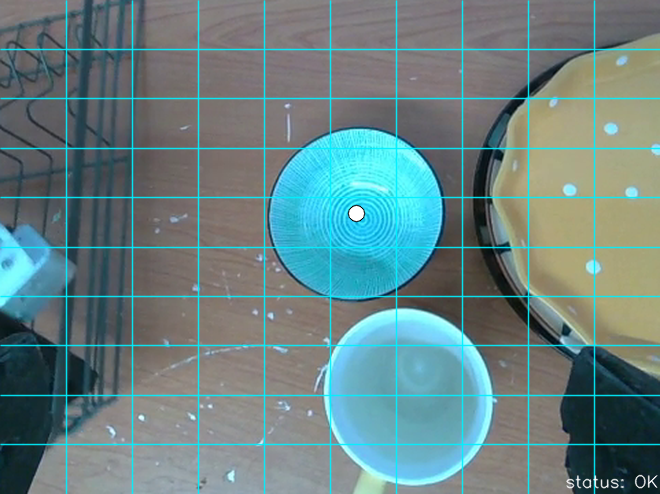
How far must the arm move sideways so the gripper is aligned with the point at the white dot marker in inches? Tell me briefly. Maybe 1.4 in to the right.
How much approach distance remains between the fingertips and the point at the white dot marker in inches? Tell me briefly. That'd be 10.2 in.
